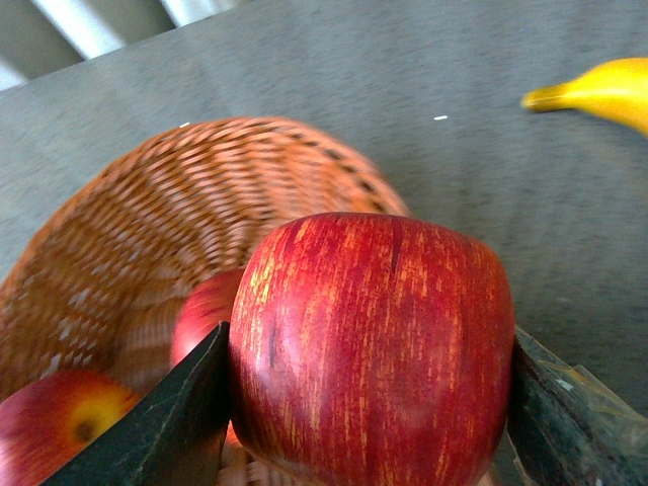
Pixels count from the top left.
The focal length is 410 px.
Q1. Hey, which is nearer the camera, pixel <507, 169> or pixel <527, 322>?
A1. Pixel <527, 322> is closer to the camera.

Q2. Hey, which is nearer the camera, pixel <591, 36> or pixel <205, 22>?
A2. Pixel <591, 36> is closer to the camera.

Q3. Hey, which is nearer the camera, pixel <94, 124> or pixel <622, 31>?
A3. Pixel <622, 31> is closer to the camera.

